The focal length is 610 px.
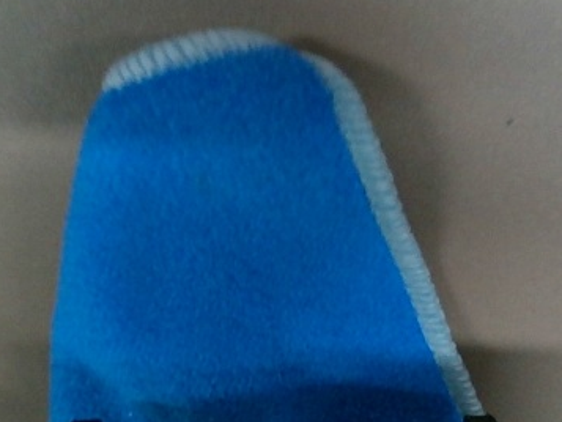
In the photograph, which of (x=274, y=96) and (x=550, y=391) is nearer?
(x=274, y=96)

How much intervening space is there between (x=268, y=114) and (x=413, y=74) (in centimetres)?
3.2

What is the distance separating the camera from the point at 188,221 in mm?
136

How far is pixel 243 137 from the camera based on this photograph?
0.425 ft

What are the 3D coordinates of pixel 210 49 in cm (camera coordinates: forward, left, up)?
(12.7, 1.4, 3.3)

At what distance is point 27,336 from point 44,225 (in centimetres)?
3.5

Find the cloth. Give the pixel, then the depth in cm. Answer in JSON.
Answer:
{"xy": [227, 345], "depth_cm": 14.4}

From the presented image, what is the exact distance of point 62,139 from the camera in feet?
0.48

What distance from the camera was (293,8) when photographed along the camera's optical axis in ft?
0.42

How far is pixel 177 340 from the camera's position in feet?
0.47

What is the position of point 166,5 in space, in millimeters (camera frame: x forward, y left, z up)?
(131, 24, 44)

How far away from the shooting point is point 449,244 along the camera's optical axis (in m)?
0.14

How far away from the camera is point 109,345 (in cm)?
14.7

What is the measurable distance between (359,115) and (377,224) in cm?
2.4

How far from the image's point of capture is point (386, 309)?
0.14 meters

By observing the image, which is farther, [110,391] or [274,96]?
[110,391]

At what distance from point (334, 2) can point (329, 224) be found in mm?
47
